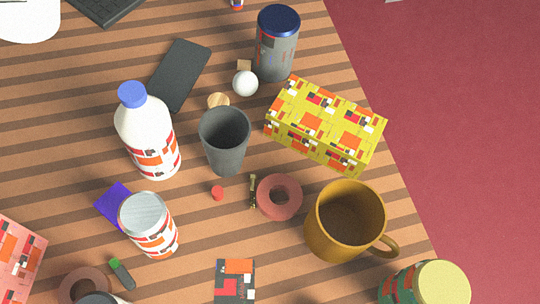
point-to-point distance the bolt located at (252, 192)–point (165, 233):
162mm
range to the bolt located at (252, 192):
590mm
depth separation point (165, 233) to the phone located at (178, 73):
207mm
point (357, 211) distance from viewpoint:
583mm
depth of point (213, 98):
630mm
farthest of point (69, 216) and point (514, 78):
point (514, 78)
